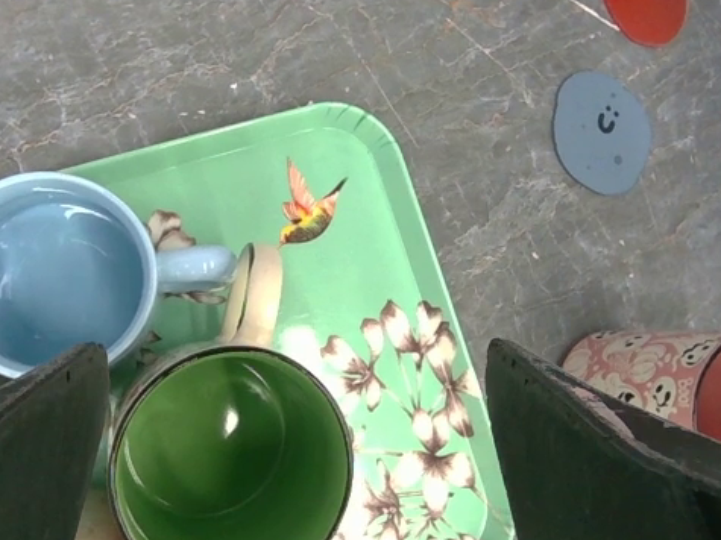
I need to know if point (518, 364) is closer than 7 cm to the camera.
=> no
In this picture, how far from the camera is point (409, 530)? Report lengths in cm. A rough figure will do. Number only.
=> 41
Depth estimate for point (75, 99), please. Report lengths in cm. A rough figure will do. Number only.
=> 36
20 cm — is point (343, 426) closer than that to the camera?
=> no
Let me know the depth of point (484, 416). Report lengths in cm. A rough figure will do. Number only.
=> 42
Please estimate how far point (518, 364) lies from point (409, 530). Report lengths in cm. A rough figure will do. Number only.
=> 31
How far away from the viewer does point (161, 528) sit? Report lengths in cm. A rough figure will do. Number only.
=> 30
